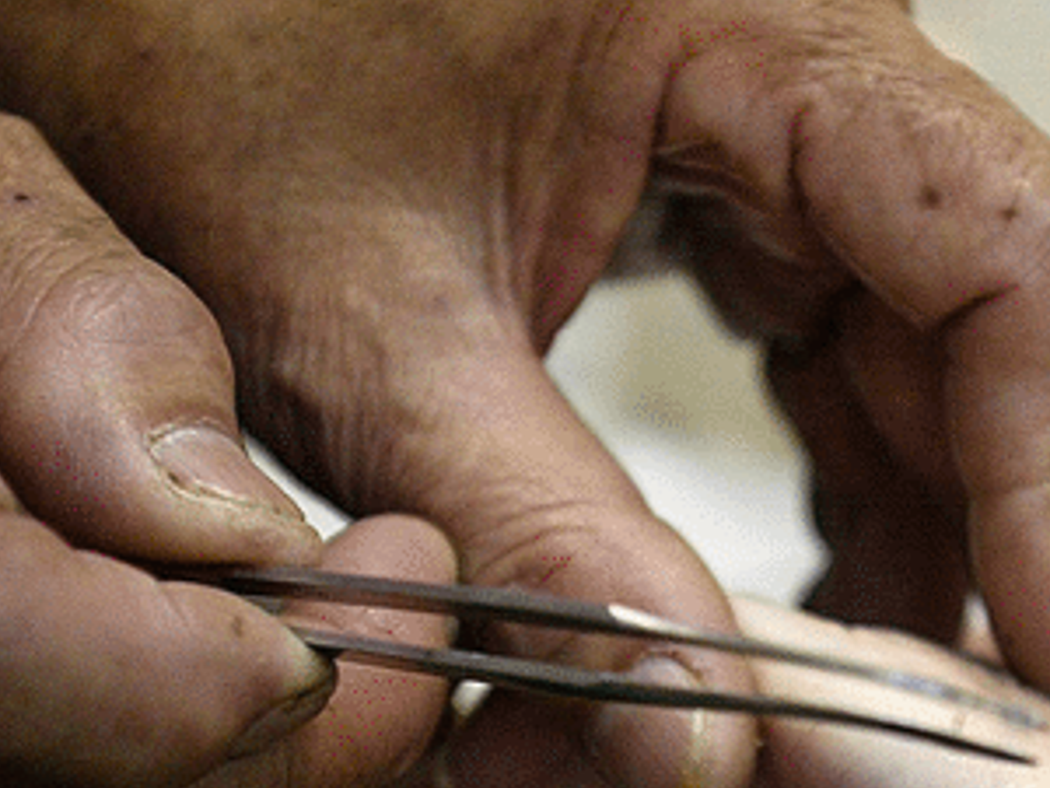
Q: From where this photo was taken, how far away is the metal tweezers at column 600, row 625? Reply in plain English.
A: The metal tweezers at column 600, row 625 sits 29 centimeters from the camera.
